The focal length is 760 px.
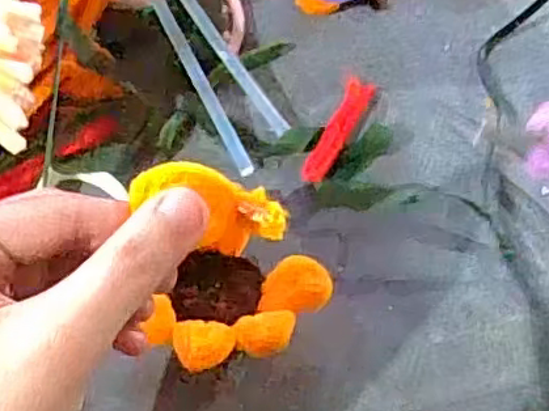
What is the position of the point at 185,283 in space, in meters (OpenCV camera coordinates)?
(-0.037, 0.033, 0.317)

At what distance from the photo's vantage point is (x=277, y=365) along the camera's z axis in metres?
0.31

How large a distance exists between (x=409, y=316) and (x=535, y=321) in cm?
5.3

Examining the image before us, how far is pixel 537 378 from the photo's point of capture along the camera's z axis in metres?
0.31

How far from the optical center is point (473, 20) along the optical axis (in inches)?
17.41

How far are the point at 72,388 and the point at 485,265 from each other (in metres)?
0.21

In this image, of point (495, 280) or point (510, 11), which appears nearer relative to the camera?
point (495, 280)

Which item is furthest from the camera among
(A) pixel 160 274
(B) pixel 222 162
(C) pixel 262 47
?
(C) pixel 262 47

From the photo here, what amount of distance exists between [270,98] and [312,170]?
56 mm

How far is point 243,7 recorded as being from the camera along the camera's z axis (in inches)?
17.24

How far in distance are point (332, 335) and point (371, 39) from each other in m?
0.19

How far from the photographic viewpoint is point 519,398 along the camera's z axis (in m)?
0.31

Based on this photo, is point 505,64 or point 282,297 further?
point 505,64

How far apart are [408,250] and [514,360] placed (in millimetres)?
65

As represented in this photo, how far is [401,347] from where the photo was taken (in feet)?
1.05

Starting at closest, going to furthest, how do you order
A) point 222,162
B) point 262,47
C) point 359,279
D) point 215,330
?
point 215,330
point 359,279
point 222,162
point 262,47

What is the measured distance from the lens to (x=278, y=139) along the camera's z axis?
38.2 centimetres

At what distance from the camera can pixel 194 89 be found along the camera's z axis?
0.39 metres

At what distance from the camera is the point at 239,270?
322 millimetres

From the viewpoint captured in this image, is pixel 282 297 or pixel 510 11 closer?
pixel 282 297

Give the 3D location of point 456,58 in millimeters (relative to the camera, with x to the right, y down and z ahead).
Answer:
(101, -82, 425)

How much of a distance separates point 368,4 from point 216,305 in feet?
0.73

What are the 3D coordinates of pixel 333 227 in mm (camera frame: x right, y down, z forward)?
(27, 10, 351)
